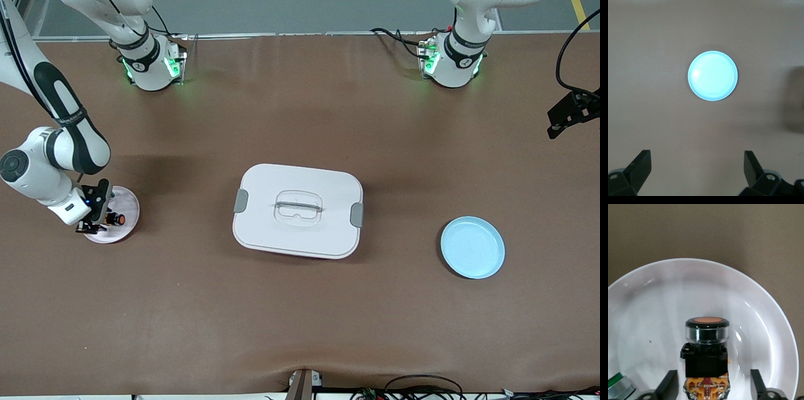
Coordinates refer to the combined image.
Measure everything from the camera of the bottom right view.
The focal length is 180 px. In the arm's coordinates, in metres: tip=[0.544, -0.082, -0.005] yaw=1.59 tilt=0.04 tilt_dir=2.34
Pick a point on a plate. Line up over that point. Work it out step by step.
Plate: at (646, 316)
Spot straight below the gripper: (713, 377)
Gap right in the picture ≈ -0.057 m
Gap up in the picture ≈ 0.057 m
Picture right, in the arm's axes = (cos(yaw), sin(yaw)) = (cos(1.59), sin(1.59)) = (-0.019, 1.000)
Picture up, in the arm's axes = (-sin(yaw), cos(yaw)) = (-1.000, -0.019)
Move = gap right * picture right + gap up * picture up = -0.057 * (-0.019, 1.000) + 0.057 * (-1.000, -0.019) = (-0.056, -0.058) m
New position = tip + move = (0.544, -0.082) + (-0.056, -0.058) = (0.488, -0.140) m
Distance to move = sqrt((-0.056)^2 + (-0.058)^2) = 0.081 m
Already lined up (within 0.02 m)? 0.081 >= 0.02, so no
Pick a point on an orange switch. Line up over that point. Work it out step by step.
Orange switch: at (706, 358)
Spot straight below the gripper: (713, 377)
Gap right in the picture ≈ -0.004 m
Gap up in the picture ≈ 0.028 m
Picture right, in the arm's axes = (cos(yaw), sin(yaw)) = (cos(1.59), sin(1.59)) = (-0.019, 1.000)
Picture up, in the arm's axes = (-sin(yaw), cos(yaw)) = (-1.000, -0.019)
Move = gap right * picture right + gap up * picture up = -0.004 * (-0.019, 1.000) + 0.028 * (-1.000, -0.019) = (-0.028, -0.005) m
New position = tip + move = (0.544, -0.082) + (-0.028, -0.005) = (0.516, -0.087) m
Distance to move = sqrt((-0.028)^2 + (-0.005)^2) = 0.028 m
Already lined up (within 0.02 m)? 0.028 >= 0.02, so no
